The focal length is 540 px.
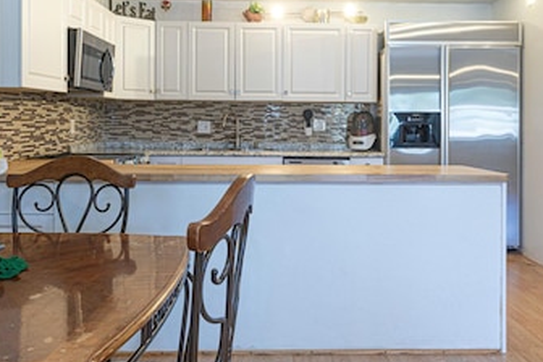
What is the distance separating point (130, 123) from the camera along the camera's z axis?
5291mm

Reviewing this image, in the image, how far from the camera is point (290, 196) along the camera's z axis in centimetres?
264

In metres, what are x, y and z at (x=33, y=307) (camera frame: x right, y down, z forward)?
(-0.47, 0.25, 1.11)

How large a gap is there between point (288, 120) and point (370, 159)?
3.30ft

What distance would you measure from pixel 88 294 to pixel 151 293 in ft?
0.43

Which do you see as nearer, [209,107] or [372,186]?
[372,186]

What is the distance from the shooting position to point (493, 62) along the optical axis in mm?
4494

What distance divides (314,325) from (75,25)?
2.49m

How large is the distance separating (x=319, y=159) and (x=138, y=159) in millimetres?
1565

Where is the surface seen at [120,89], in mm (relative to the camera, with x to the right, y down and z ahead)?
(-1286, -784, 4529)

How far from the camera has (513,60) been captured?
450 centimetres

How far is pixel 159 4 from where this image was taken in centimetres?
511

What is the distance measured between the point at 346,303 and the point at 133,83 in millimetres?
2915

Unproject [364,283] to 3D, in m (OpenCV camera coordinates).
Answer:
(0.46, 0.49, 2.69)

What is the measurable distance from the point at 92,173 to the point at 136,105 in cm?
338

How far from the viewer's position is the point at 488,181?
2626 millimetres

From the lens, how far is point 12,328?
0.99 meters

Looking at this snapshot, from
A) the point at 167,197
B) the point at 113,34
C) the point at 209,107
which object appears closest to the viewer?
the point at 167,197

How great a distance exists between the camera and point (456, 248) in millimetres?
2680

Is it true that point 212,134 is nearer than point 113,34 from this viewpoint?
No

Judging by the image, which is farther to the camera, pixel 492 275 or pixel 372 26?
pixel 372 26

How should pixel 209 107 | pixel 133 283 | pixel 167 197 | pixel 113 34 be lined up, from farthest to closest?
pixel 209 107 → pixel 113 34 → pixel 167 197 → pixel 133 283

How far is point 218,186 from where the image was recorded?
260 centimetres
